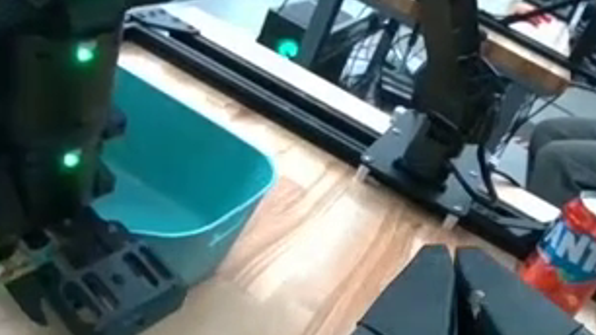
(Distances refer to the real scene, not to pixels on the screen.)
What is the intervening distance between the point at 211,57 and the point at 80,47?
54.6 centimetres

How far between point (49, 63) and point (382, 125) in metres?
0.59

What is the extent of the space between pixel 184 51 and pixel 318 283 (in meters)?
0.36

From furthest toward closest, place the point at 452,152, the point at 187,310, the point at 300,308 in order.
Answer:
the point at 452,152 → the point at 300,308 → the point at 187,310

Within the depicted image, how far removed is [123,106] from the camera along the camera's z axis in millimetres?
520

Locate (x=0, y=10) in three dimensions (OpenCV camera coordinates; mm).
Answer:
(-93, -50, 217)

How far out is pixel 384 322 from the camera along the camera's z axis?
74 mm

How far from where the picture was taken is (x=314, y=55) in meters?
1.94

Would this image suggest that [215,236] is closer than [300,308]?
Yes

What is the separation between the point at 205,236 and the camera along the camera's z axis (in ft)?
1.27

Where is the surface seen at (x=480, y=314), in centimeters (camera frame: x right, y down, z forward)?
(2.4, 1.9, 8.0)

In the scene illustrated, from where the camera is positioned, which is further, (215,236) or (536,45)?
(536,45)

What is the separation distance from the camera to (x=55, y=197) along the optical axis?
304 millimetres

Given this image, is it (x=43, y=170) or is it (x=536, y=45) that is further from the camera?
(x=536, y=45)

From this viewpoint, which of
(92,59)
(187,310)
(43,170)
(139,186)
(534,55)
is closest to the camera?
(92,59)

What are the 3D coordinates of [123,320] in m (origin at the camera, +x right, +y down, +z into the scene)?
(-0.076, 0.068, 0.296)

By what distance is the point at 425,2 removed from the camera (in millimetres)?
470

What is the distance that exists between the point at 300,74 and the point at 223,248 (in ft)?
1.48

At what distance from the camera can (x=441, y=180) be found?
67.9 cm

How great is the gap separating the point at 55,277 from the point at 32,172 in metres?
0.05

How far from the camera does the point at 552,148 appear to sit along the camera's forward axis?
2.18 meters

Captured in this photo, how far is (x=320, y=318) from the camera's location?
1.557 feet

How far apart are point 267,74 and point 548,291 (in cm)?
42.6
